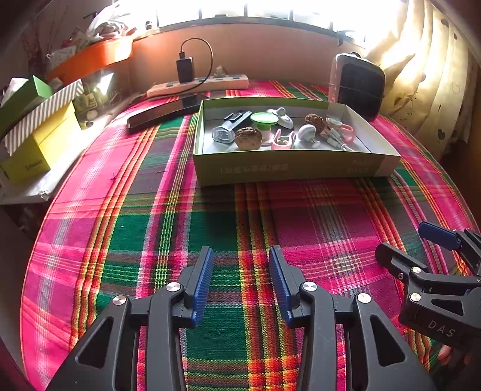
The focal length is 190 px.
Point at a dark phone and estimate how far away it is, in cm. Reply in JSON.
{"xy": [188, 105], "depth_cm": 28.5}
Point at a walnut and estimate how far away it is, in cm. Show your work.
Position in the image: (248, 139)
Opposite edges: (234, 139), (262, 137)
Apparent size = √((262 - 234)² + (139 - 137)²) = 28 px
Actual size ≈ 3.0 cm
Distance = focal length · actual size / apparent size = 190 · 3.0 / 28 = 20.4 cm
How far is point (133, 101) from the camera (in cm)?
39.4
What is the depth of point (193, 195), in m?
0.164
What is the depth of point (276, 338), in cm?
9.0
